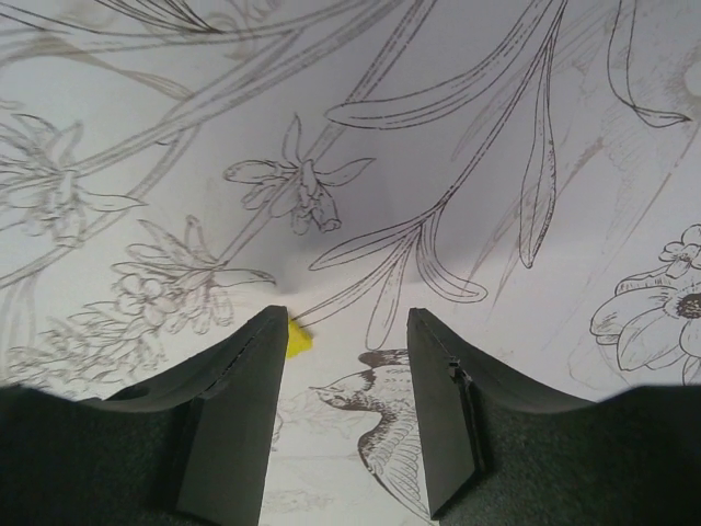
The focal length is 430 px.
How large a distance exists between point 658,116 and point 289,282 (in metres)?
0.138

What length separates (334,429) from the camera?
19.7 cm

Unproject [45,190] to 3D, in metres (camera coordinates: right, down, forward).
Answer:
(-0.095, -0.023, 0.131)

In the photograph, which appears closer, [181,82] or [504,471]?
[504,471]

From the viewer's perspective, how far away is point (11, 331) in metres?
0.153

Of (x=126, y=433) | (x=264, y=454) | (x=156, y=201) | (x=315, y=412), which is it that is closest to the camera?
(x=126, y=433)

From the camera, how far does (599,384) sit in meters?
0.203

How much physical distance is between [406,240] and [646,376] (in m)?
0.146

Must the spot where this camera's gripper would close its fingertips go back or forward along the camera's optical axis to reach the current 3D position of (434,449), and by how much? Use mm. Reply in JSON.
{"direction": "back", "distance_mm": 42}

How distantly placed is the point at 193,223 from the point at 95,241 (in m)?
0.033

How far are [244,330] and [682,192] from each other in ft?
0.534

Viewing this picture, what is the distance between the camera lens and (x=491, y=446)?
6.6 cm

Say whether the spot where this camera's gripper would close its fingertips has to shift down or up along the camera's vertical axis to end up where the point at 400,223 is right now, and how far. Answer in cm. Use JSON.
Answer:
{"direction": "up", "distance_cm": 3.3}

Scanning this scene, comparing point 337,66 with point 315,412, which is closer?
point 337,66

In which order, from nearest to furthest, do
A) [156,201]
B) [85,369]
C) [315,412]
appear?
[156,201]
[85,369]
[315,412]

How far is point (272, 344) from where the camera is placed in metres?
0.119

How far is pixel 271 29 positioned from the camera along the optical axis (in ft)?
0.385

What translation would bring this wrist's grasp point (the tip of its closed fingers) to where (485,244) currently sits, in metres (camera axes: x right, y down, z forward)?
(0.054, -0.026, 0.010)

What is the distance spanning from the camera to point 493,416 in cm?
6.6

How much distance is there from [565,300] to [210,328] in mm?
142

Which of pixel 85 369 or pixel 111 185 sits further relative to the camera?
pixel 85 369

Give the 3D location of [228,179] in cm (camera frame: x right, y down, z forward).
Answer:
(-4.0, -2.7, 13.6)

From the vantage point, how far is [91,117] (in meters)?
0.123

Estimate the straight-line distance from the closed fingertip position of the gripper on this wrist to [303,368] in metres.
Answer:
0.040

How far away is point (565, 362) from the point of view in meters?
0.193

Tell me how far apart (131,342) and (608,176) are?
184mm

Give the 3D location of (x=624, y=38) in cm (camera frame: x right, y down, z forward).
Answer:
(8.2, -6.9, 12.9)
